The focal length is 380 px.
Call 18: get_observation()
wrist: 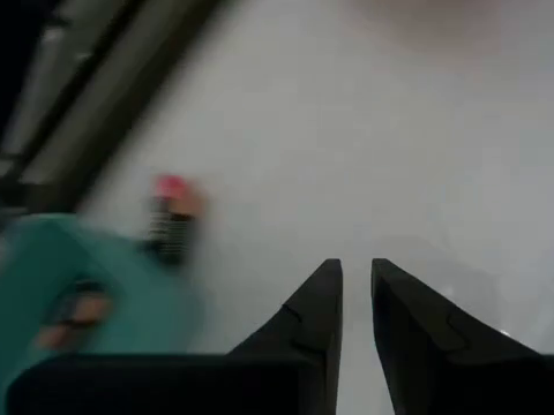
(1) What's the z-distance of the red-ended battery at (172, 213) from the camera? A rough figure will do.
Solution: Around 230 mm.
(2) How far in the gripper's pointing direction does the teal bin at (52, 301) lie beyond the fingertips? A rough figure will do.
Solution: Around 108 mm.
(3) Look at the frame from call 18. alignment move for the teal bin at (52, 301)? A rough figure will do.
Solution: 183 mm left, 82 mm down.
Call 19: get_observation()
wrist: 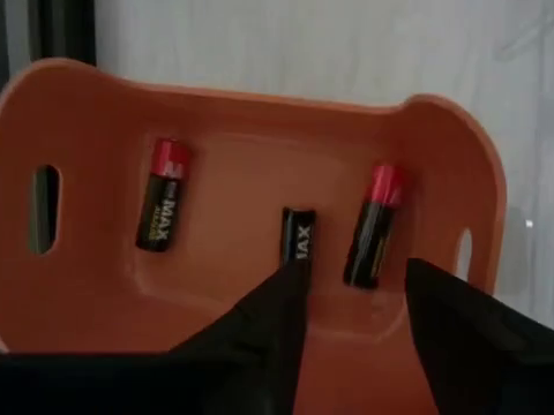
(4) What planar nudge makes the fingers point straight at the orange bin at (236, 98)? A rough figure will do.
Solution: 39 mm left, 48 mm up.
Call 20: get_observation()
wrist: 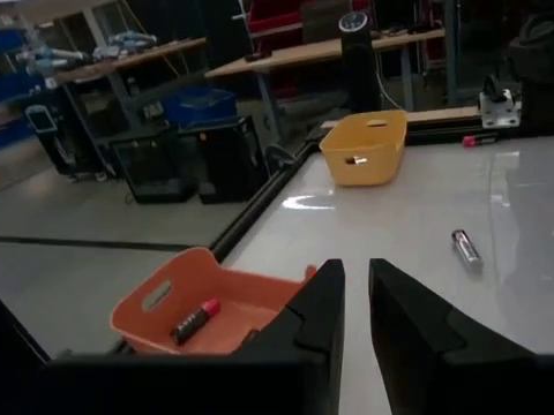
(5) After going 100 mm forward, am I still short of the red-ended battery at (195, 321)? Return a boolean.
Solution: True
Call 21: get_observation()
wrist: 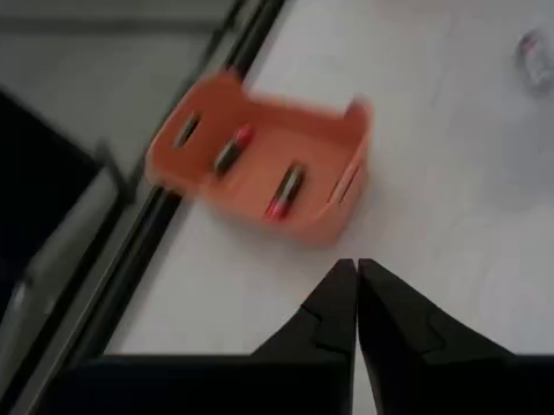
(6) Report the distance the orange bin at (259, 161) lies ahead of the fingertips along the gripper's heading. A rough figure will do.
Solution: Around 212 mm.
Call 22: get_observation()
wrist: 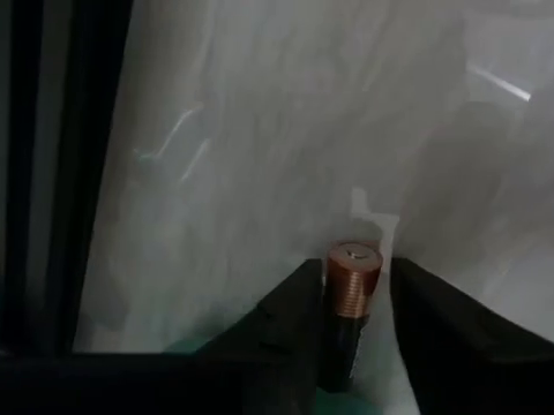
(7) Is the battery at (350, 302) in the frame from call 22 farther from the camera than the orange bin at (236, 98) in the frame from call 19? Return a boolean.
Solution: False
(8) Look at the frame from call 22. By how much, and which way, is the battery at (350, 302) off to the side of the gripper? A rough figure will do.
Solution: 2 mm left.
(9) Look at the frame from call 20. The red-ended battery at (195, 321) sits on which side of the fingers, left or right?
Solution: Left.
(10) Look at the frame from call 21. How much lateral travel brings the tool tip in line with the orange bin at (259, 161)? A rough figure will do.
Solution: 61 mm left.
